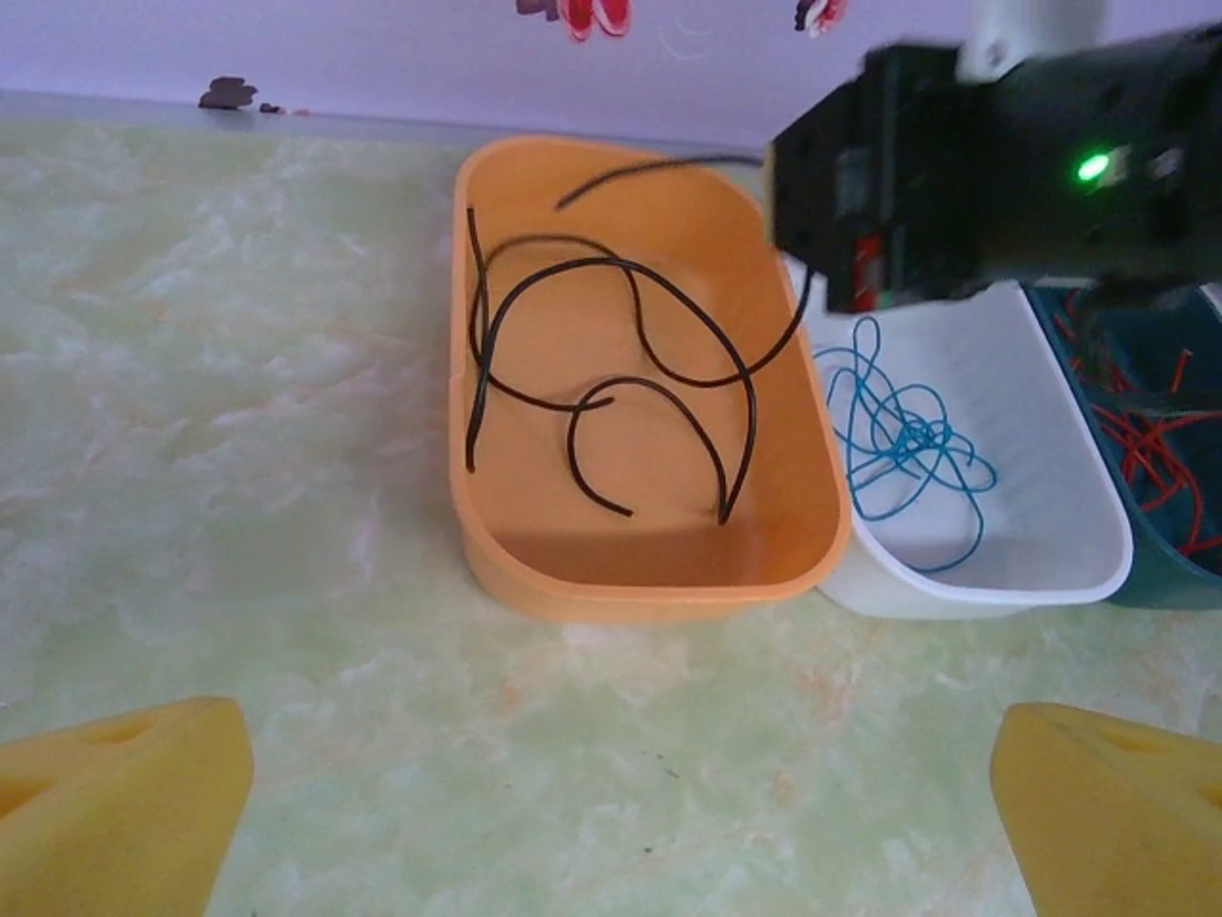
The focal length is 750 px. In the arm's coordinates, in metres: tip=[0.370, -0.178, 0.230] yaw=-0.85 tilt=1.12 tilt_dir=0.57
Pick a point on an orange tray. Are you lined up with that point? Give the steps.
Orange tray: at (548, 553)
Spot straight below the gripper: (443, 856)
Offset right in the picture ~ 0.028 m
Offset up in the picture ~ 0.120 m
Picture right, in the arm's axes = (cos(yaw), sin(yaw)) = (cos(-0.85), sin(-0.85)) = (0.660, -0.751)
Picture up, in the arm's axes = (-sin(yaw), cos(yaw)) = (0.751, 0.660)
Move = offset right * picture right + offset up * picture up = 0.028 * (0.660, -0.751) + 0.120 * (0.751, 0.660) = (0.109, 0.058) m
Target = tip + move = (0.370, -0.178) + (0.109, 0.058) = (0.479, -0.120) m
Distance to move = sqrt(0.109**2 + 0.058**2) = 0.123 m
Lined up (within 0.02 m)? 0.123 >= 0.02, so no
